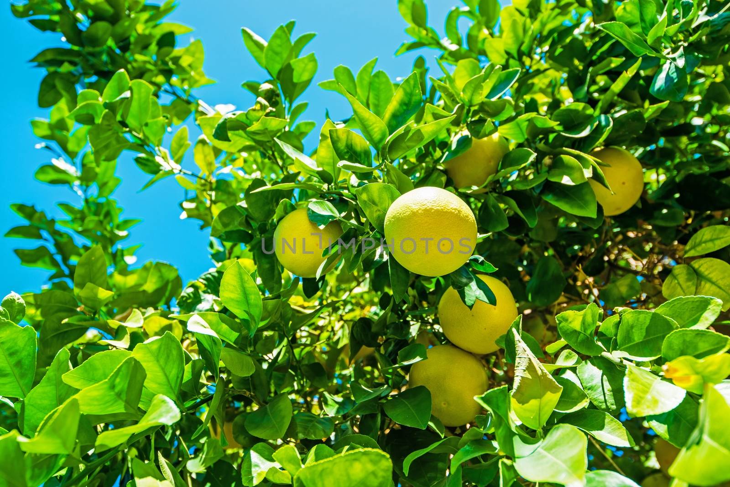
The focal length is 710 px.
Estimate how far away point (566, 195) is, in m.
0.941
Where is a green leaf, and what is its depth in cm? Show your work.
Location: (532, 387)
Opposite edges: (513, 328), (540, 428)
Apparent span = √((540 - 513)² + (428 - 328)²) = 104 px
Physical span ≈ 9.2 cm
Depth = focal length × physical span / apparent span = 710 × 9.2 / 104 = 62.8 cm
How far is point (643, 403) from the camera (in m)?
0.608
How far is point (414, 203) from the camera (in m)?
0.745
